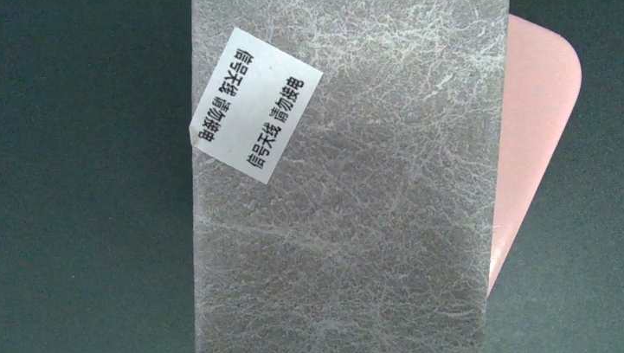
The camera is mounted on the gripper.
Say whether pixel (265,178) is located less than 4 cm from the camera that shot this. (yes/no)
no

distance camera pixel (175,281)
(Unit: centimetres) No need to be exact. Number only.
16

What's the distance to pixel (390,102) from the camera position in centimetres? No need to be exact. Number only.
7

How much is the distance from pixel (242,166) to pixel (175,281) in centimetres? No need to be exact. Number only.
10

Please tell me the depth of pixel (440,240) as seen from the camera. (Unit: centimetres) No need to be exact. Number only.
8

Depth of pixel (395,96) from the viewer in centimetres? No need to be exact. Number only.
7

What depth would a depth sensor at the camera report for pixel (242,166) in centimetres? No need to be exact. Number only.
8

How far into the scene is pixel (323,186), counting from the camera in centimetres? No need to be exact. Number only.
8

